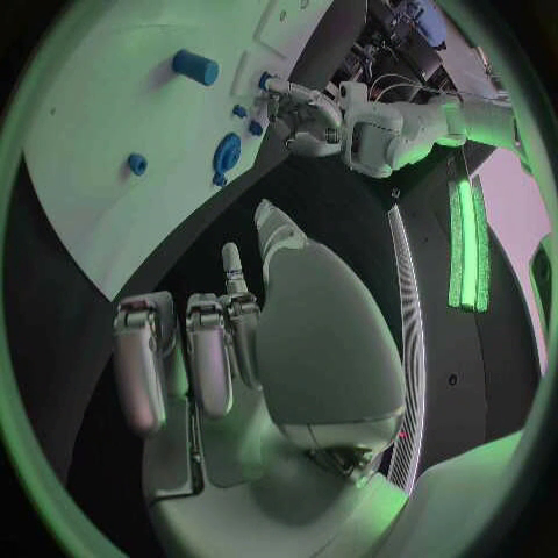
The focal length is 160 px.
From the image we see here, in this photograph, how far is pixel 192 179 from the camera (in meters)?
0.198

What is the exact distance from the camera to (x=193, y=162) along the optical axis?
0.175 m

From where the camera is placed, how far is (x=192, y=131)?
0.138 m

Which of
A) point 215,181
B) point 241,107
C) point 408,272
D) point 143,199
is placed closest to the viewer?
point 143,199

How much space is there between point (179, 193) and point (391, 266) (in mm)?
1922

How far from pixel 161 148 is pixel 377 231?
6.483ft

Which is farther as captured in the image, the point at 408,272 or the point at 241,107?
the point at 408,272

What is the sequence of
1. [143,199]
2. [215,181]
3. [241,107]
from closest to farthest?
[143,199]
[241,107]
[215,181]

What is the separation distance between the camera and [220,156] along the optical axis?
20.9 centimetres

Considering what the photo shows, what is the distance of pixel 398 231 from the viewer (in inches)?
69.73

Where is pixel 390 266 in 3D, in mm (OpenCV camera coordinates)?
(1267, -108, 1450)

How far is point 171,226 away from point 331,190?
1.498 metres

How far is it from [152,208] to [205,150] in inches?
3.81

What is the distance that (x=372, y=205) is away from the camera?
179.7cm

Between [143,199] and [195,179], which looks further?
[195,179]

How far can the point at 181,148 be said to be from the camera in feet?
0.459

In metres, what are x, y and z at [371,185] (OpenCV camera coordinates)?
(1.542, -1.195, 2.054)

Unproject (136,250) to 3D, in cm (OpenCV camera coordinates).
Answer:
(-18.2, -3.0, 15.9)

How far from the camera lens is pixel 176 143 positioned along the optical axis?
0.127 meters

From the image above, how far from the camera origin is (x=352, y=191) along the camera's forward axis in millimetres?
1613

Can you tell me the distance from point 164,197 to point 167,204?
1.5 centimetres

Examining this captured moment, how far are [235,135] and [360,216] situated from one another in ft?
5.365
